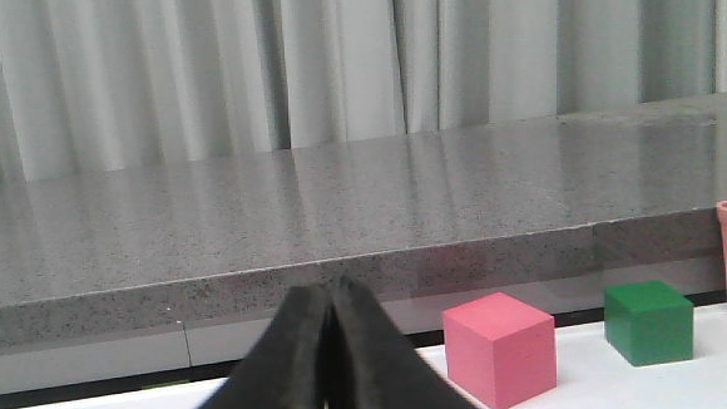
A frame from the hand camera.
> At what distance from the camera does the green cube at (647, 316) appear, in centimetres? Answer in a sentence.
Along the camera's viewing axis, the green cube at (647, 316) is 49.1 centimetres out.
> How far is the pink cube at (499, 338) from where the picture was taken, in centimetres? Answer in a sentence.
Relative to the camera, the pink cube at (499, 338) sits at a depth of 45.5 centimetres.
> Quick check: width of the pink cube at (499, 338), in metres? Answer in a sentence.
The true width of the pink cube at (499, 338) is 0.083 metres.
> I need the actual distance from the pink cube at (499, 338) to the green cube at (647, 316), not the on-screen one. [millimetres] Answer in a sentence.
The direct distance between the pink cube at (499, 338) and the green cube at (647, 316) works out to 132 millimetres.
